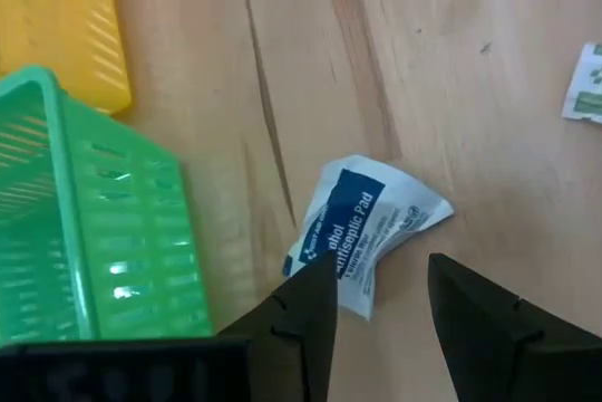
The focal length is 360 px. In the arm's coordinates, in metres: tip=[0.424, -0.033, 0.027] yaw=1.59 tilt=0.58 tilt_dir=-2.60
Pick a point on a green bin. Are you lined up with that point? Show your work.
Green bin: at (71, 223)
Going straight down, the gripper lands at: (394, 266)
Offset right in the picture ≈ -0.068 m
Offset up in the picture ≈ 0.011 m
Picture right, in the arm's axes = (cos(yaw), sin(yaw)) = (cos(1.59), sin(1.59)) = (-0.019, 1.000)
Picture up, in the arm's axes = (-sin(yaw), cos(yaw)) = (-1.000, -0.019)
Move = offset right * picture right + offset up * picture up = -0.068 * (-0.019, 1.000) + 0.011 * (-1.000, -0.019) = (-0.010, -0.068) m
New position = tip + move = (0.424, -0.033) + (-0.010, -0.068) = (0.414, -0.101) m
Length of the move = sqrt((-0.010)^2 + (-0.068)^2) = 0.069 m
Lined up (within 0.02 m)? 0.069 >= 0.02, so no
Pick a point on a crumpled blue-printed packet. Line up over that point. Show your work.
Crumpled blue-printed packet: at (362, 231)
Going straight down, the gripper lands at: (394, 266)
Offset right in the picture ≈ -0.010 m
Offset up in the picture ≈ 0.012 m
Picture right, in the arm's axes = (cos(yaw), sin(yaw)) = (cos(1.59), sin(1.59)) = (-0.019, 1.000)
Picture up, in the arm's axes = (-sin(yaw), cos(yaw)) = (-1.000, -0.019)
Move = offset right * picture right + offset up * picture up = -0.010 * (-0.019, 1.000) + 0.012 * (-1.000, -0.019) = (-0.012, -0.010) m
New position = tip + move = (0.424, -0.033) + (-0.012, -0.010) = (0.412, -0.043) m
Length of the move = sqrt((-0.012)^2 + (-0.010)^2) = 0.016 m
Lined up already (within 0.02 m)? 0.016 < 0.02, so yes
